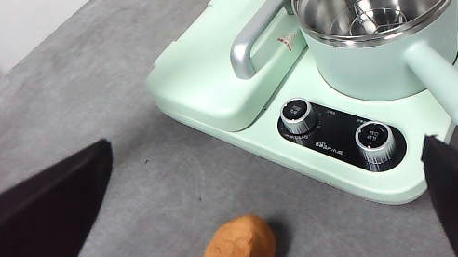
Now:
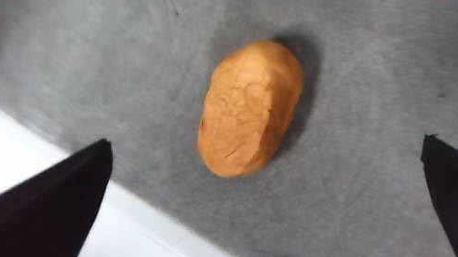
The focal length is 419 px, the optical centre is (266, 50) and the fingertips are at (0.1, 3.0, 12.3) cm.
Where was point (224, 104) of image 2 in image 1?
[218, 251]
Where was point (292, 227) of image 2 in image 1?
out of view
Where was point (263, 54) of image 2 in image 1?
[252, 220]
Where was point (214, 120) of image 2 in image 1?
out of view
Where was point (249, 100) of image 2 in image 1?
[235, 249]
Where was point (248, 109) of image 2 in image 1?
[234, 256]
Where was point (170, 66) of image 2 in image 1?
[184, 236]
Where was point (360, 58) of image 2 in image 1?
[316, 243]
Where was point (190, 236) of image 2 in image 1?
out of view
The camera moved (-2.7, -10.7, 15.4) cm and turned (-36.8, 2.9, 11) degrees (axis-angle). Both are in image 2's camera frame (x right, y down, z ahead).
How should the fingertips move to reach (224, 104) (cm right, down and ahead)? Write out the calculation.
Same point in image 1: (218, 251)
Lens distortion: small
Without the rotation = (218, 251) rotated by (36.8, -2.9, -11) degrees = (212, -24)
Disparity in y = -24 − 104 = -128 px
Pixels from centre = -24 − 50 = -74 px
Depth = (focal length × move down − pixels from centre × move ahead) / disparity = (419 × (-10.7) − (-74) × 15.4) / (-128) = (-4483.3 − (-1139.6)) / (-128) = -3343.7 / (-128) = 26.1 cm
Right of the camera = (x − centre x) × depth / focal length = (224 − 266) × 26.1 / 419 = -2.6 cm
Down from the camera = (y − centre y) × depth / focal length = (104 − 50) × 26.1 / 419 = 3.4 cm
Offset = (right, down, depth) − fingertips = (-2.6, 3.4, 26.1) − (0.1, 3.0, 12.3) = (-2.7, 0.4, 13.8) cm
Between the fingers? no
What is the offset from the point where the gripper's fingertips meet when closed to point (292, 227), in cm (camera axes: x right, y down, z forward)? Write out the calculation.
Same point in image 1: out of view, so can't triangulate
Depth by eye ≈ 27.7 cm
Right of the camera = (x − centre x) × depth / focal length = (292 − 266) × 27.7 / 419 = 1.7 cm
Down from the camera = (y − centre y) × depth / focal length = (227 − 50) × 27.7 / 419 = 11.7 cm
Offset = (right, down, depth) − fingertips = (1.7, 11.7, 27.7) − (0.1, 3.0, 12.3) = (1.6, 8.7, 15.4) cm
Between the fingers? no
